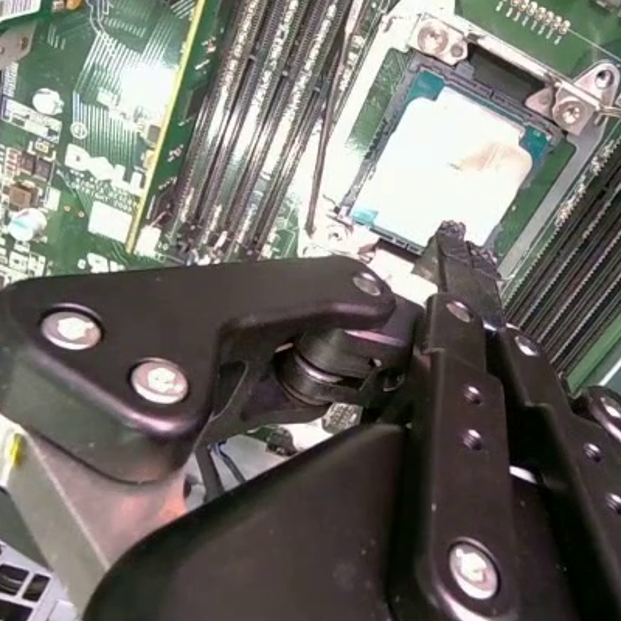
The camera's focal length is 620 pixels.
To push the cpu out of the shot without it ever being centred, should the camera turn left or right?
Left
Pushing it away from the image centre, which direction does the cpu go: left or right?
Right
